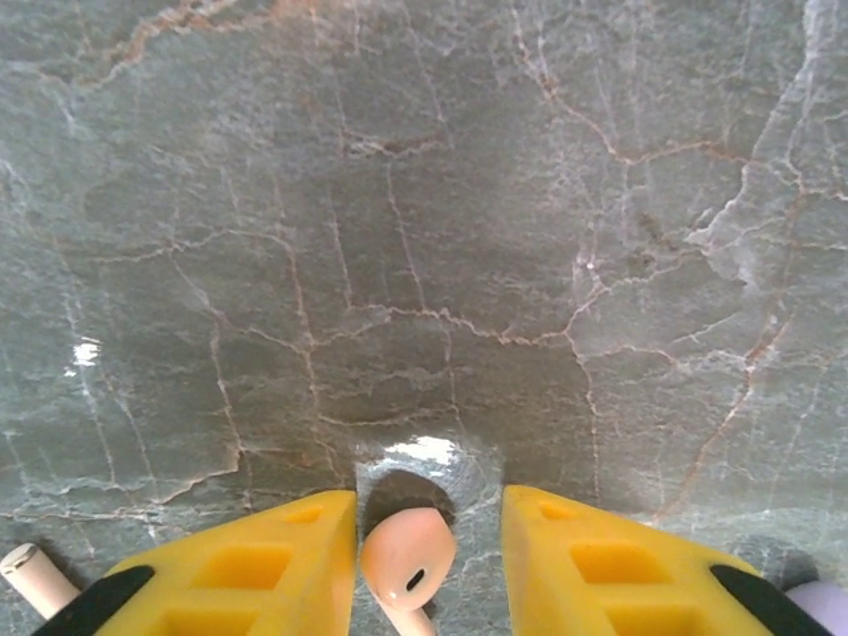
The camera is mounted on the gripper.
lateral and vertical fingertip move to the pink earbud at [407, 555] (cm): left 0.4; down 0.1
the pink earbud at [407, 555] depth estimate (cm): 8.6
